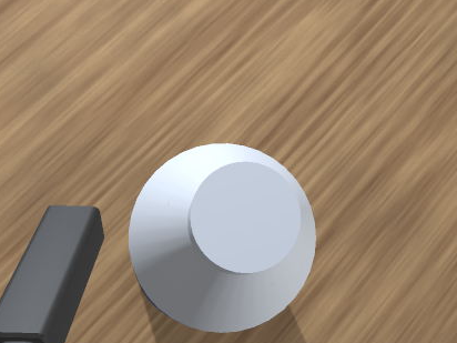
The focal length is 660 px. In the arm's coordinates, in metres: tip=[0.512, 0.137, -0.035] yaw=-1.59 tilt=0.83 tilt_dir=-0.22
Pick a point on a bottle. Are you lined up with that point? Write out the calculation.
Bottle: at (225, 234)
Going straight down, the gripper lands at: (249, 248)
Gap right in the image ≈ -0.007 m
Gap up in the image ≈ 0.004 m
Image right, in the arm's axes = (cos(yaw), sin(yaw)) = (cos(-1.59), sin(-1.59)) = (-0.019, -1.000)
Image up, in the arm's axes = (-sin(yaw), cos(yaw)) = (1.000, -0.019)
Move = gap right * image right + gap up * image up = -0.007 * (-0.019, -1.000) + 0.004 * (1.000, -0.019) = (0.004, 0.007) m
Target = tip + move = (0.512, 0.137) + (0.004, 0.007) = (0.516, 0.144) m
Distance to move = sqrt(0.004^2 + 0.007^2) = 0.008 m
Lined up (within 0.02 m)? 0.008 < 0.02, so yes
